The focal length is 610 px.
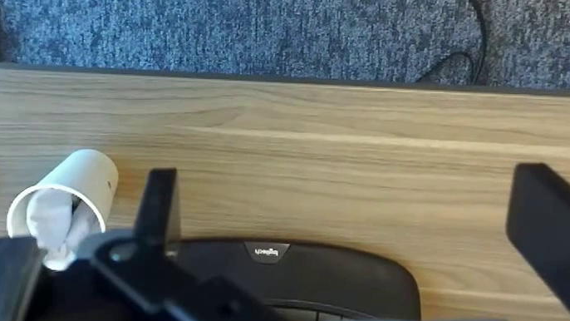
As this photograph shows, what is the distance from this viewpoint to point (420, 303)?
26.50 inches

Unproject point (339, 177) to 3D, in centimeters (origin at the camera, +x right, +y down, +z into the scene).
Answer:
(5.4, 1.7, 62.8)

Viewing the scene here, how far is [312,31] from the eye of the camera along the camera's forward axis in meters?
1.321

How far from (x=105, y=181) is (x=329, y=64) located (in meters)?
0.849

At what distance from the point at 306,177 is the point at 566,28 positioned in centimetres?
93.4

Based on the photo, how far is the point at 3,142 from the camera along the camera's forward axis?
2.021ft

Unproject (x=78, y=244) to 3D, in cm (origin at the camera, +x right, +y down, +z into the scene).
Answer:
(-19.4, 7.9, 56.5)

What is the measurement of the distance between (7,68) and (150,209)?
52.8 centimetres

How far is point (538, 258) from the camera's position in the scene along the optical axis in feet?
0.507

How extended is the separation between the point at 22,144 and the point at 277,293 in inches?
12.11

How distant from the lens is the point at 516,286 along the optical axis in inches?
26.78

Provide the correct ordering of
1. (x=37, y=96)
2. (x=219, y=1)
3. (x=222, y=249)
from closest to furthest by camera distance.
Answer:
1. (x=37, y=96)
2. (x=222, y=249)
3. (x=219, y=1)

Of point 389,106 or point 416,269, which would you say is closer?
point 389,106

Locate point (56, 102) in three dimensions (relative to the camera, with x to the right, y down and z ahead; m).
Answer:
(-0.231, -0.058, 0.597)

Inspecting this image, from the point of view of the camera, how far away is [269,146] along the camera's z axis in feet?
2.016

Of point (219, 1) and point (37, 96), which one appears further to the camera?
point (219, 1)

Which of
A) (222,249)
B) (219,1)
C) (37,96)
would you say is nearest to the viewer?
(37,96)

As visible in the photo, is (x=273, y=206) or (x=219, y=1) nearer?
(x=273, y=206)

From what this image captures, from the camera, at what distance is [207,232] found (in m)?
0.658

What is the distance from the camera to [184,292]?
9.6cm

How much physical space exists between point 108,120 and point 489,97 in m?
0.372

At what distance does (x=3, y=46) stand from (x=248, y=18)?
1.867ft

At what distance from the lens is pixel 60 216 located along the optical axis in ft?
1.799
